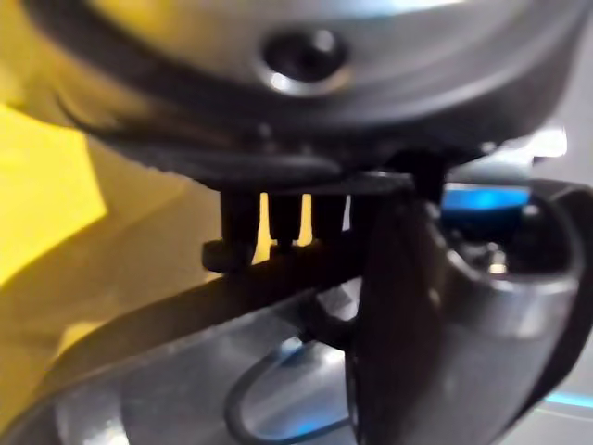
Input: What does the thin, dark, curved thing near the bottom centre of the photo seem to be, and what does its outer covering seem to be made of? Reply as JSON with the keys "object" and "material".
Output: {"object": "cable", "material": "rubber or plastic"}
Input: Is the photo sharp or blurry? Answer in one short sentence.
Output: The photo is blurry, with soft edges and little fine detail.
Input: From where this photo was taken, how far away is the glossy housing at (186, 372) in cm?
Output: approximately 8.1 cm
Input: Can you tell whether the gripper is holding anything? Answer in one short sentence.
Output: No held object can be made out among the dark mechanical parts.
